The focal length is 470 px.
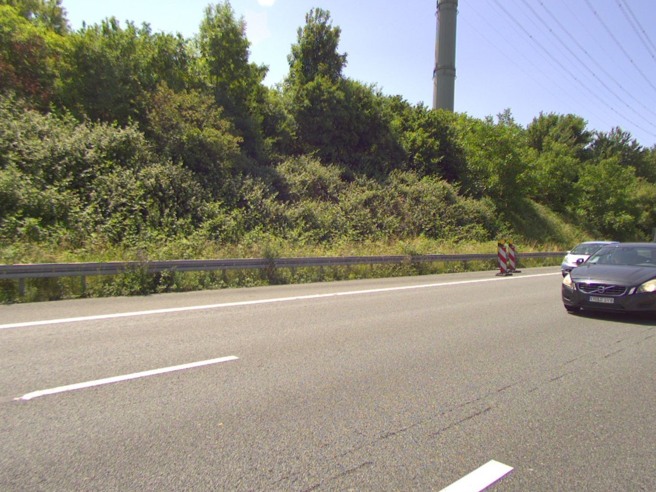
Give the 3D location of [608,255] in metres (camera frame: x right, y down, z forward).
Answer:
(6.59, 0.21, 11.43)

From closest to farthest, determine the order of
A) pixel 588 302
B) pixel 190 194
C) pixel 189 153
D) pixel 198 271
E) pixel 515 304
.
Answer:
pixel 588 302 < pixel 515 304 < pixel 198 271 < pixel 190 194 < pixel 189 153

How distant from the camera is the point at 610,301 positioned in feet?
30.0

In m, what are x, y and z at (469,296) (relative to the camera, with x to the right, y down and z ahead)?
(3.59, 1.24, 12.25)

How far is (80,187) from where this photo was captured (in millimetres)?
15886

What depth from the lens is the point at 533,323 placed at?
850 cm

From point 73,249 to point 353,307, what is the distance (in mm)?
9149

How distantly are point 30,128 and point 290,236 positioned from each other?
1013cm

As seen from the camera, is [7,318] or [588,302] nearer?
[7,318]

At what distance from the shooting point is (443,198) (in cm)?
2989

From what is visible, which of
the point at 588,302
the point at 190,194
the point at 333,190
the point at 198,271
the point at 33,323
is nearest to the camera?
the point at 33,323

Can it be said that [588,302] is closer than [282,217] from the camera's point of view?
Yes

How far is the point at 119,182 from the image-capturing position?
16.5m

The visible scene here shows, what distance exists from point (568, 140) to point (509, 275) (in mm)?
43687

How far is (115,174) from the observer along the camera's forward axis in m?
16.6

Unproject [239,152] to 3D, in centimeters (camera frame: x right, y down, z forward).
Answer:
(-461, -470, 2444)

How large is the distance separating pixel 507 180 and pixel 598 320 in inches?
1193

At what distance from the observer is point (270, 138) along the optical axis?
84.6 ft

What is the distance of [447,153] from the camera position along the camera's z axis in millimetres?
37834

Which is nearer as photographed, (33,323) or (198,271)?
(33,323)

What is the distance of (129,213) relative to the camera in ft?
52.5

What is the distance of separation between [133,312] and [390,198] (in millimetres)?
20448

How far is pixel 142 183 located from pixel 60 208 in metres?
2.98
